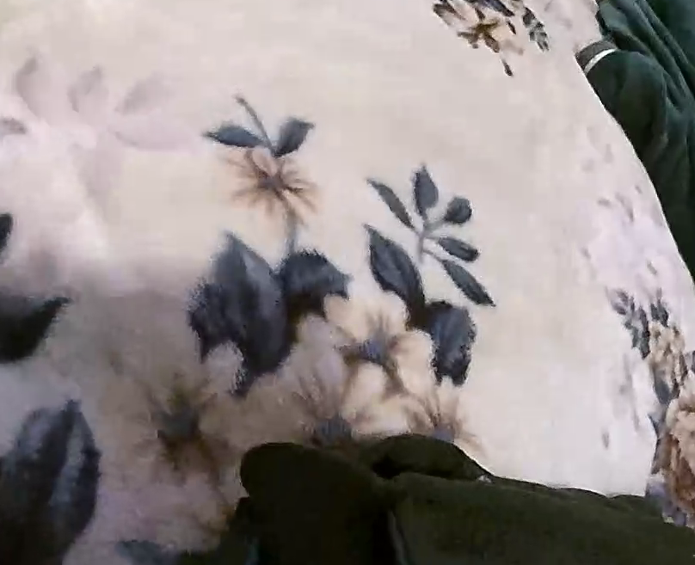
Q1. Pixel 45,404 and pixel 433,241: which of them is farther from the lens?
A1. Pixel 433,241.

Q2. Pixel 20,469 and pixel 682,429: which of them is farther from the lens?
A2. Pixel 682,429.

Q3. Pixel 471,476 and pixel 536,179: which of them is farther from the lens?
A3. Pixel 536,179.

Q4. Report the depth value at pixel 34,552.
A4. 0.085 metres.

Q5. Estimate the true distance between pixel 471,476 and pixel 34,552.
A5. 0.127 metres.

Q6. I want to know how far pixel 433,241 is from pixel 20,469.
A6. 0.156 metres.

